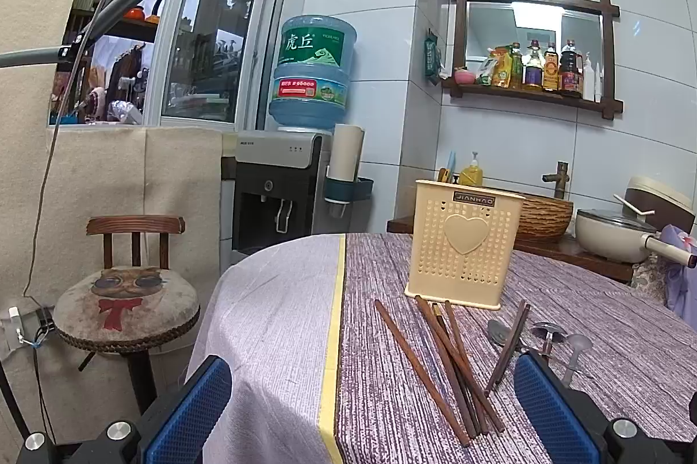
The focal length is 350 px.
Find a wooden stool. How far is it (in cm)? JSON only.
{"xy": [126, 295], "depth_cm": 56.2}
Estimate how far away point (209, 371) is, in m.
0.094
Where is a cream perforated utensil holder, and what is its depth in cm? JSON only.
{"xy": [460, 244], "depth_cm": 43.7}
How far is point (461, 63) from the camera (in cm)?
132.3
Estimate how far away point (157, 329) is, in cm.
50.9
